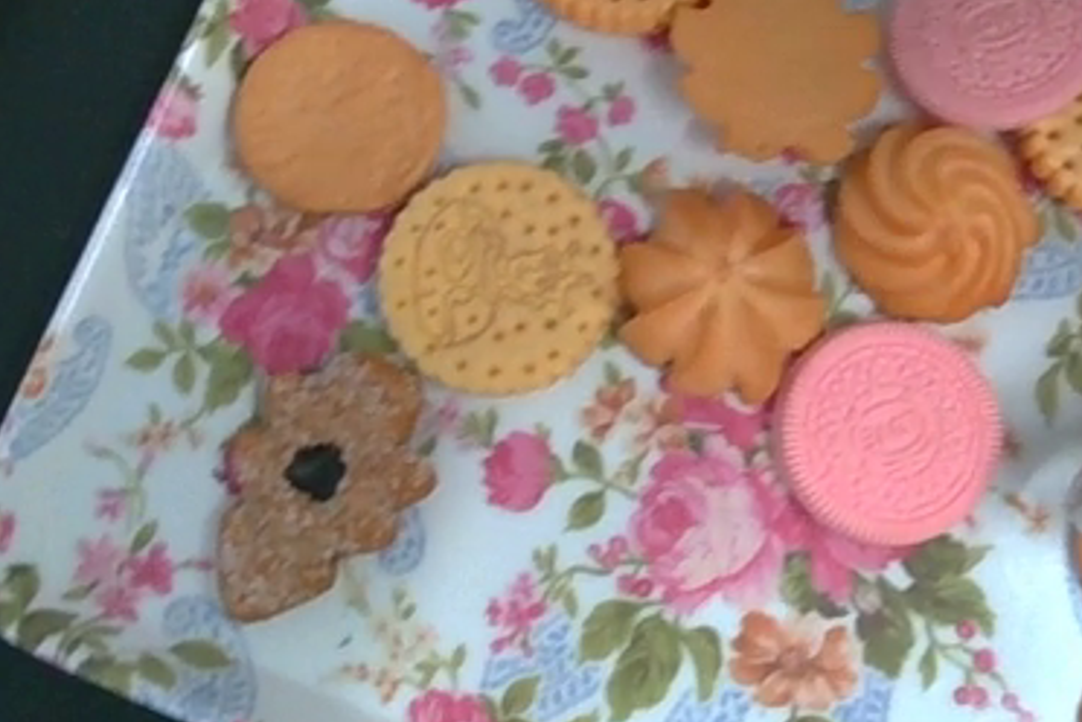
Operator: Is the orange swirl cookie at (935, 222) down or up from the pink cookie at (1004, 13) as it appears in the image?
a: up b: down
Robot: b
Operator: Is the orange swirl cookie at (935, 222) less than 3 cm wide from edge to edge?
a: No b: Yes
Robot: a
